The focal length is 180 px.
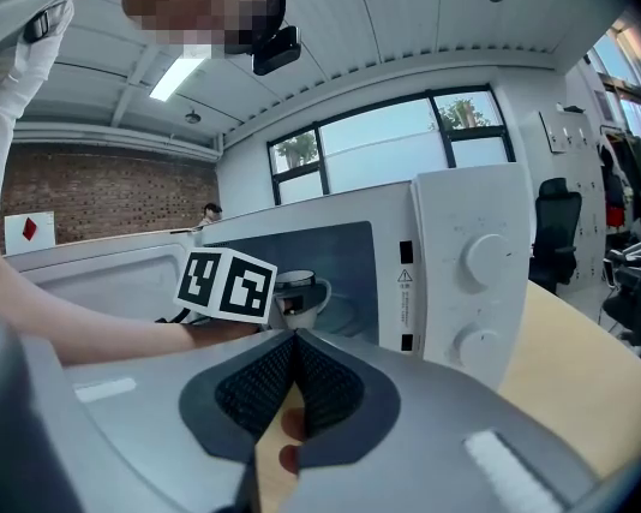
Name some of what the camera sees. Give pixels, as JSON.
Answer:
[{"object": "cup", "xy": [300, 293]}]

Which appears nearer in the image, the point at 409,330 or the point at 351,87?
the point at 409,330

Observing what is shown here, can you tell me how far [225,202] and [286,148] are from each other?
1.548 metres

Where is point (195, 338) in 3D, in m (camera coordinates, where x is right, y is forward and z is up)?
(-0.117, 0.142, -0.080)

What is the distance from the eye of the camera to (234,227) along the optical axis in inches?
9.78

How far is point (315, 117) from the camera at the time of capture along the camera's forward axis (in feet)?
7.412

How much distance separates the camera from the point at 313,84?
1887mm

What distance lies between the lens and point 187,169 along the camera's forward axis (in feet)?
8.011

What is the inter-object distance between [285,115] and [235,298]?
301.9cm

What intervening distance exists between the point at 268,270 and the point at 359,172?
254.9 centimetres

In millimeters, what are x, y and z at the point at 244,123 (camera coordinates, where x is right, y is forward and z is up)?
(-1247, 2444, 2263)

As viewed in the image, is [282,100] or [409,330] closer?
[409,330]

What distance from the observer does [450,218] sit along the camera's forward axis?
5.12 inches

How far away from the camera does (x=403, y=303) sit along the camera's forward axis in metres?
0.189

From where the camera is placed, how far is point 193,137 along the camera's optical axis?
2.317 metres

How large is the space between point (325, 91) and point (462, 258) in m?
2.831

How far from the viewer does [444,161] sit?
1.931 meters

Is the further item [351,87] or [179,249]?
[351,87]
